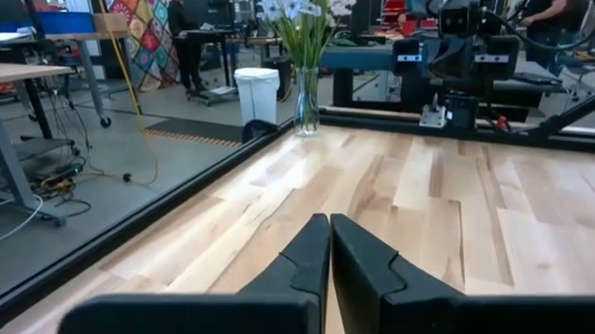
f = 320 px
the point at (391,154) distance from viewpoint - 24.0in
the point at (502,93) z-depth - 35.4in
estimated depth of the point at (111,264) - 13.2in
proximity winner the point at (337,140) vs the point at (264,106) - the point at (337,140)
camera depth of the point at (225,6) - 163.9in
the point at (131,160) distance from viewpoint - 107.9in
